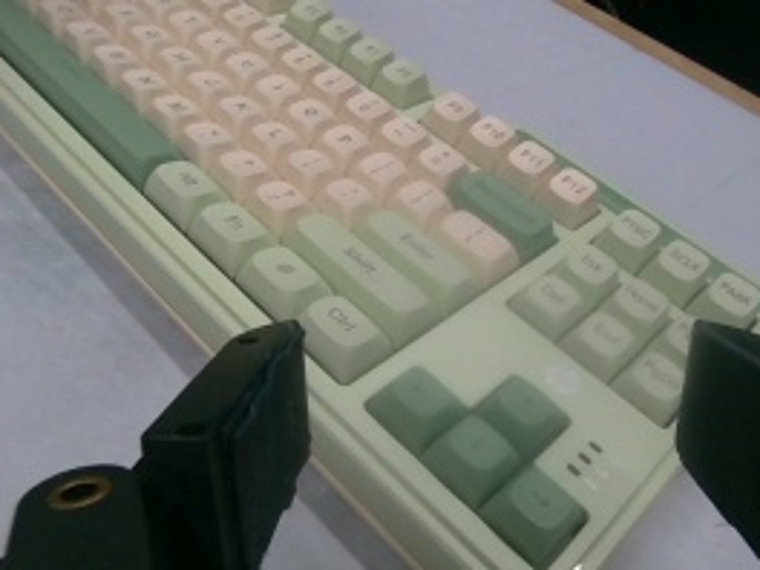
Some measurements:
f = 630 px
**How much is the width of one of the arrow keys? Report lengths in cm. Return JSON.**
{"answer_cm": 1.8}

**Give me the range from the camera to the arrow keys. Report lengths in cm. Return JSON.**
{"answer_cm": 14.8}

